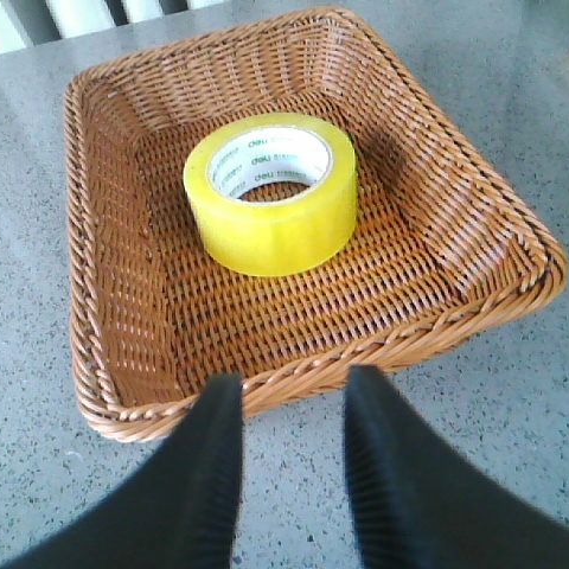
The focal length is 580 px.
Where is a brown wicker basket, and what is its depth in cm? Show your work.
Location: (447, 260)
Edge pixels: (71, 264), (483, 159)
Size in the image = sqrt((483 - 71)^2 + (264 - 159)^2) = 425 px
Actual size: about 23.8 cm
Distance from the camera = focal length * actual size / size in the image = 580 * 23.8 / 425 = 32.5 cm
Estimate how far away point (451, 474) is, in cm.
7.2
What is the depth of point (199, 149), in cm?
38.2
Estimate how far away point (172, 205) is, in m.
0.424
